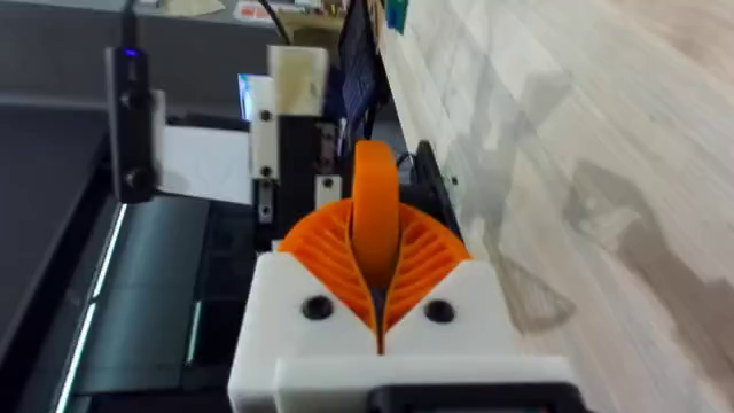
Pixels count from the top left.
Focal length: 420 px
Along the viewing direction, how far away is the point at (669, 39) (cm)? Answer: 19.7 centimeters
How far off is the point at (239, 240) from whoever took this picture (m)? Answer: 3.372 meters
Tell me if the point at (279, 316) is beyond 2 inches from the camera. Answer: yep
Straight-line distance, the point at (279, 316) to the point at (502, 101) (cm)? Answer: 28.4 centimeters
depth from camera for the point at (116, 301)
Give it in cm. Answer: 275.0 centimeters
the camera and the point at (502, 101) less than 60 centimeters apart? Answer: yep
